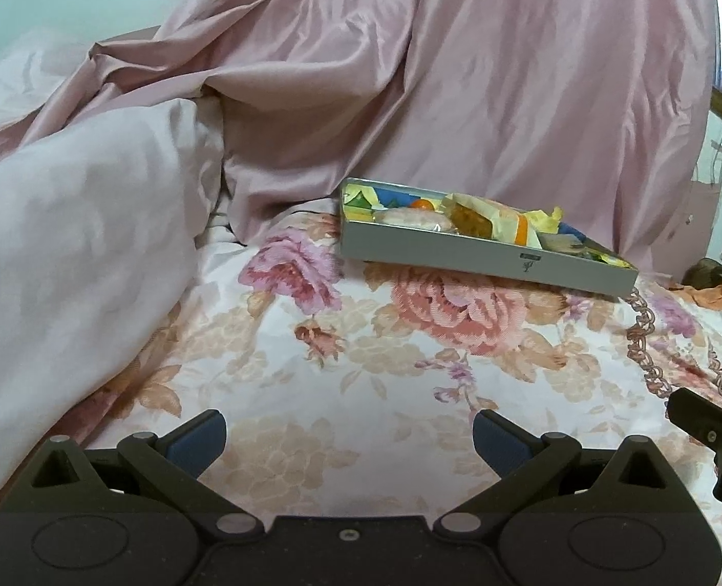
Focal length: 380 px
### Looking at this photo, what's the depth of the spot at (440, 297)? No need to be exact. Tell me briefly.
387 millimetres.

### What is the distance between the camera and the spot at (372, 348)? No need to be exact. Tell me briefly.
It's about 347 millimetres away.

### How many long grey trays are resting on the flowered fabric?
One

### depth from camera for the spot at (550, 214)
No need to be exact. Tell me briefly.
That's 683 millimetres.

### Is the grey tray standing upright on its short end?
No, it's lying flat.

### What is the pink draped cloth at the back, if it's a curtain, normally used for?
Covering a window

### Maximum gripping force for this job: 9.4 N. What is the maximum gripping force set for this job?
The maximum gripping force is 9.4 N.

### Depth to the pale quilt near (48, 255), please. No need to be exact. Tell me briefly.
Looks like 155 millimetres.

